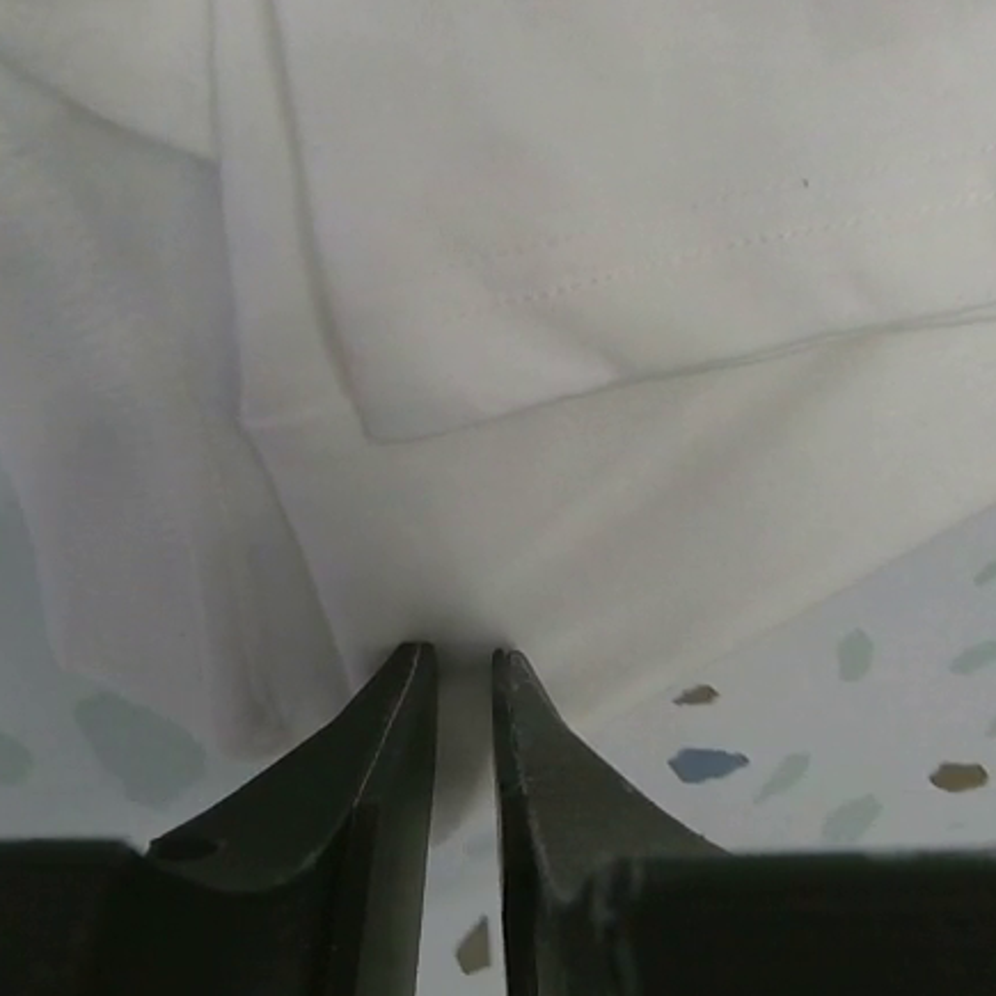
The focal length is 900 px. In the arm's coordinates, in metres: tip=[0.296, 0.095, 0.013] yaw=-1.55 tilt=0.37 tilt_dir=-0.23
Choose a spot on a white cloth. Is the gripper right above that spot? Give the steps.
White cloth: at (617, 532)
Where the gripper would land: (460, 643)
Error right in the picture ≈ 0.026 m
Error up in the picture ≈ 0.020 m
Picture right, in the arm's axes = (cos(yaw), sin(yaw)) = (cos(-1.55), sin(-1.55)) = (0.021, -1.000)
Picture up, in the arm's axes = (-sin(yaw), cos(yaw)) = (1.000, 0.021)
Move = error right × picture right + error up × picture up = 0.026 × (0.021, -1.000) + 0.020 × (1.000, 0.021) = (0.021, -0.026) m
Target = tip + move = (0.296, 0.095) + (0.021, -0.026) = (0.317, 0.069) m
Length of the move = √(0.021² + (-0.026)²) = 0.033 m
Lined up (within 0.02 m)? 0.033 ≥ 0.02, so no
